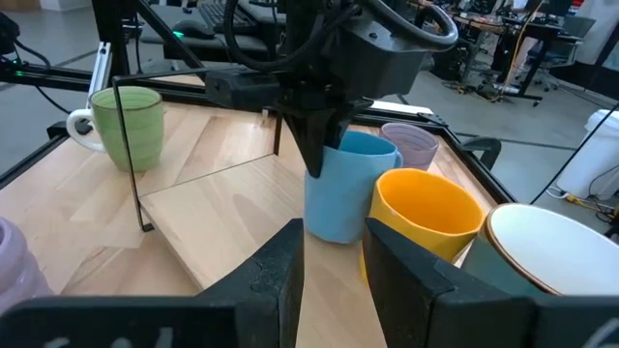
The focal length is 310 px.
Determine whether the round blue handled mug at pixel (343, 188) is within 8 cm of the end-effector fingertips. No
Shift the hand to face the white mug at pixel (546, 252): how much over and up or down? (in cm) 13.9 right; 5.7 down
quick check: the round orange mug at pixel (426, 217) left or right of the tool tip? right
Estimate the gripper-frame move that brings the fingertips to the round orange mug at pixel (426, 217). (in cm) 10.1 right; 8.5 down; 16.8 forward
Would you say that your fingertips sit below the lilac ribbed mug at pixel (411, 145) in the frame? Yes
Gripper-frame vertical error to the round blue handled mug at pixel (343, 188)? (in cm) 5.8 down
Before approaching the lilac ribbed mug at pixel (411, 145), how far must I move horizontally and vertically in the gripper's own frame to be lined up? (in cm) 14.0 right; 6.3 down
